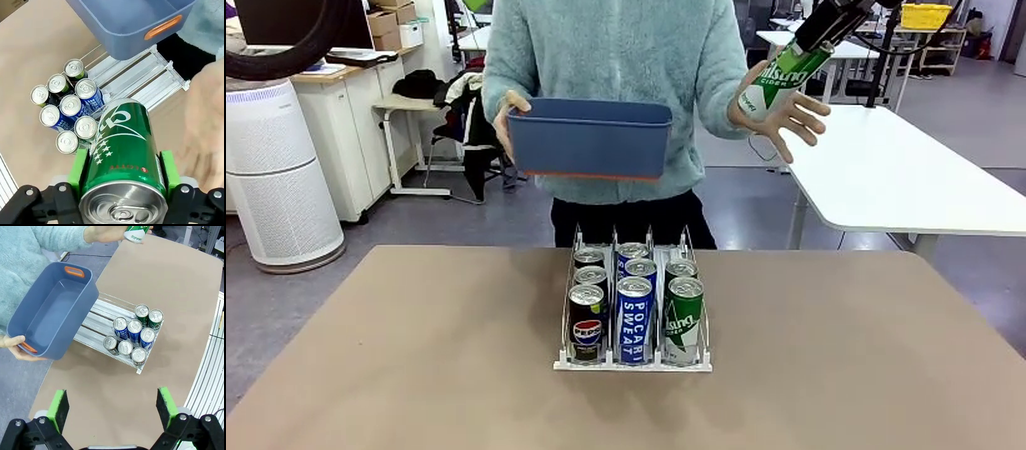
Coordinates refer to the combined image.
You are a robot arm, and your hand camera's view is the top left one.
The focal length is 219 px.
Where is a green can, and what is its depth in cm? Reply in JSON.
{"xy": [124, 159], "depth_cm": 11.2}
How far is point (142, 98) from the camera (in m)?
0.626
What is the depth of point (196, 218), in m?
0.093
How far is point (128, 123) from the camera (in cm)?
15.3
